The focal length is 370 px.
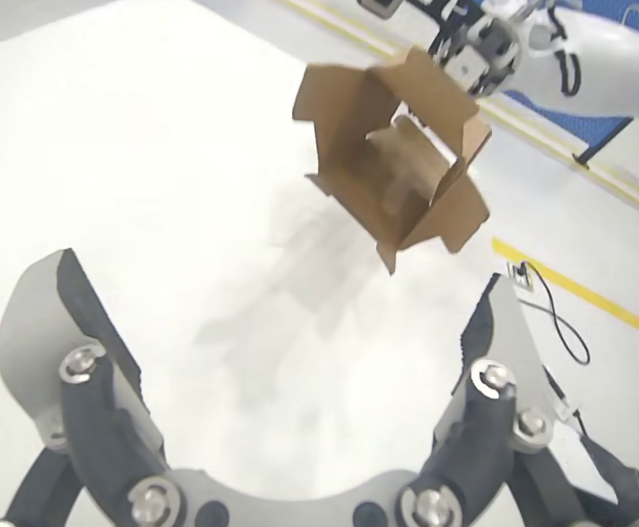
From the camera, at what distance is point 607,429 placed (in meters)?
1.289

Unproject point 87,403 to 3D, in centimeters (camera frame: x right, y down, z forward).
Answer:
(-4.5, 2.7, 6.7)

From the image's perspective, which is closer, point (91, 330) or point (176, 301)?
point (91, 330)

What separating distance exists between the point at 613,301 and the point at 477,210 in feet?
6.918

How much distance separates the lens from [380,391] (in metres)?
0.290

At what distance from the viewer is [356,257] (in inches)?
14.55

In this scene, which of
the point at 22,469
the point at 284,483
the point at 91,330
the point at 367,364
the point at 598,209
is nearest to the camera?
the point at 91,330

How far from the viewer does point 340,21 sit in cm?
262.3

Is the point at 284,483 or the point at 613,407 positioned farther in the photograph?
the point at 613,407

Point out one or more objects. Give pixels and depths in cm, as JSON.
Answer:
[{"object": "carton", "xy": [396, 155], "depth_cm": 33.9}]

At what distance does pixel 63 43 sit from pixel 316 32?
8.043 ft

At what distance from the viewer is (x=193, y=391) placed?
225 mm

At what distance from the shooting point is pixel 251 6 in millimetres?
2279

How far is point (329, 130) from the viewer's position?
0.233 m

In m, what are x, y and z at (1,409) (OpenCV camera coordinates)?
(-0.162, 0.075, 0.173)

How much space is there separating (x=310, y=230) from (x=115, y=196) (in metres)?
0.174

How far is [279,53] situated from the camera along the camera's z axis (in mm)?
567

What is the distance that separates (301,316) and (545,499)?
23.6 cm
